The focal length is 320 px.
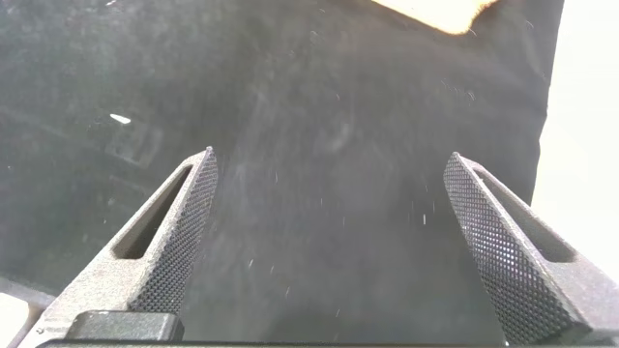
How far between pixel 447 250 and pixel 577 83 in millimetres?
290

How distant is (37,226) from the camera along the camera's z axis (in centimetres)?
31.8

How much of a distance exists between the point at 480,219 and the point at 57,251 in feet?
1.247

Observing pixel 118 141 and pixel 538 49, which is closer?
pixel 118 141

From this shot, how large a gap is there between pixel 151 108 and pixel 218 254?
0.183 m

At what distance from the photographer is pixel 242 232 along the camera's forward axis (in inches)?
13.17

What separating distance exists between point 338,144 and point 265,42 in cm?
15.8

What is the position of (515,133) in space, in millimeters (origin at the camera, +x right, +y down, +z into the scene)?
(255, -53, 382)

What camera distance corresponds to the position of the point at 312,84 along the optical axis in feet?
1.239

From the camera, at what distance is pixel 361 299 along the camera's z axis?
1.084ft

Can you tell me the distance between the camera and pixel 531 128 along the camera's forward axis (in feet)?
1.265

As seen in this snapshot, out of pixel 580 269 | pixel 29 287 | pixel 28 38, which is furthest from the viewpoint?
pixel 28 38

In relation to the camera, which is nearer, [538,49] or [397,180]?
[397,180]

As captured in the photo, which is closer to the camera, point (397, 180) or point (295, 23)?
point (397, 180)

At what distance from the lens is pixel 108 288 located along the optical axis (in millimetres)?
73

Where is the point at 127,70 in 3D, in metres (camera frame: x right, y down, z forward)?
(-0.210, -0.125, 0.363)

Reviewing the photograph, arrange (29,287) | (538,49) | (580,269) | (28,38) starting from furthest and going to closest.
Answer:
1. (538,49)
2. (28,38)
3. (29,287)
4. (580,269)

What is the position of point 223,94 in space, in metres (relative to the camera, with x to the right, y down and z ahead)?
(-0.098, -0.098, 0.369)

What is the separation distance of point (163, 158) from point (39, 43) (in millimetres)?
201

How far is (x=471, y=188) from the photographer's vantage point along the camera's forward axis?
0.112 meters

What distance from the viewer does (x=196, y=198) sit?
110 mm

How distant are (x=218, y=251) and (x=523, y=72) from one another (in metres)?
0.436

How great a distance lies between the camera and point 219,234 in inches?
13.08
